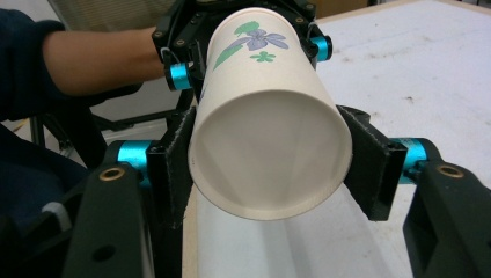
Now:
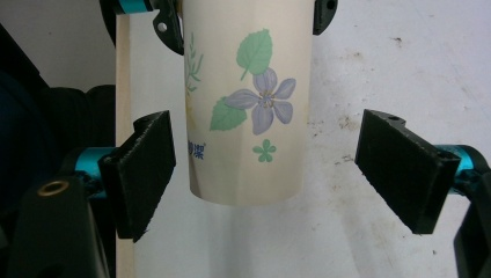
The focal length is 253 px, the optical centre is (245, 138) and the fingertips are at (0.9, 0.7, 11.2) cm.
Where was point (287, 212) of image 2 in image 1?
[336, 242]
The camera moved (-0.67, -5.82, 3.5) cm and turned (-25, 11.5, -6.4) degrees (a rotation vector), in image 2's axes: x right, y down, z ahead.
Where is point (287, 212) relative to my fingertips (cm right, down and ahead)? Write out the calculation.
In image 1: (336, 242)
Lens distortion: small
With the camera's turn undone = (336, 242) rotated by (25, -11.5, 6.4) degrees = (272, 130)
Shift in y = 130 - 212 = -82 px
Pixels from centre = 130 - 138 = -8 px
Depth = (focal length · move down - pixels from centre · move ahead) / shift = (253 · (-5.82) - (-8) · 3.5) / (-82) = (-1472.46 - (-28)) / (-82) = -1444.46 / (-82) = 17.6 cm
Right of the camera = (x - centre x) · depth / focal length = (287 - 245) · 17.6 / 253 = 2.9 cm
Down from the camera = (y - centre y) · depth / focal length = (212 - 138) · 17.6 / 253 = 5.1 cm
Offset = (right, down, depth) - fingertips = (2.9, 5.1, 17.6) - (0.9, 0.7, 11.2) = (2.0, 4.4, 6.4) cm
Is that point where the fingertips would close? no
